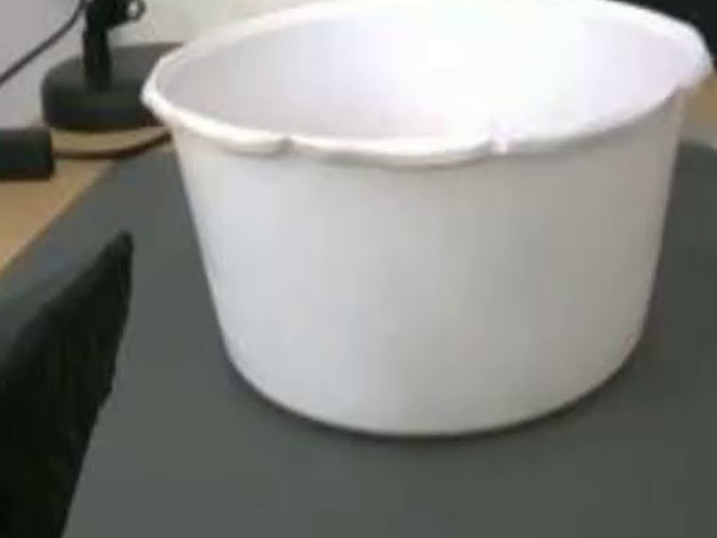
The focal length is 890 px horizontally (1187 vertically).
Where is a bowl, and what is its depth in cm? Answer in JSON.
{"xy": [441, 195], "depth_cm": 28.6}
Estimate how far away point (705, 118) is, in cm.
63.1
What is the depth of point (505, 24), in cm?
46.3
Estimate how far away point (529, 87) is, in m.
0.46
